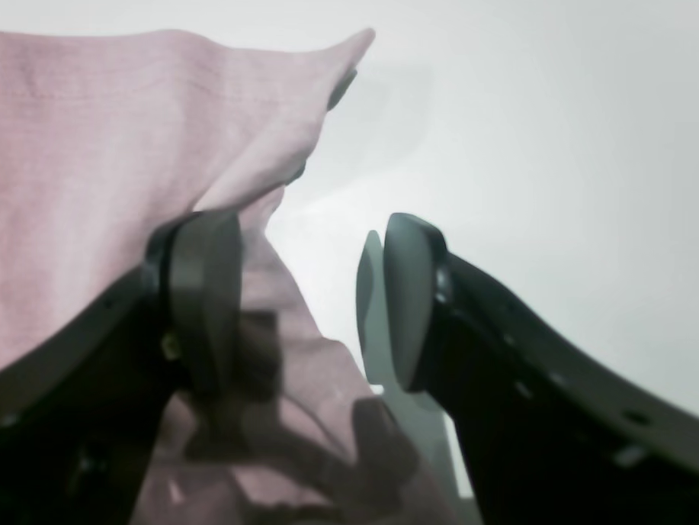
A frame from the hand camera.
What's the range from the camera to the point at (581, 98) (mm)? Roughly is fine. Format: JSON
Answer: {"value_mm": 144}
The point at (646, 240) is how far from the camera (mm)? Roughly is fine. Format: JSON
Answer: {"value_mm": 142}
Less than 110 mm from the camera: is that where the point at (507, 20) is? Format: JSON
Answer: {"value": false}
Does the point at (694, 124) sit beyond the 90 mm mark from the camera? Format: JSON
Answer: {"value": true}
I want to know how far the point at (478, 56) is from the camera. Answer in mm. Roughly is fine. Format: JSON
Answer: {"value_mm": 141}
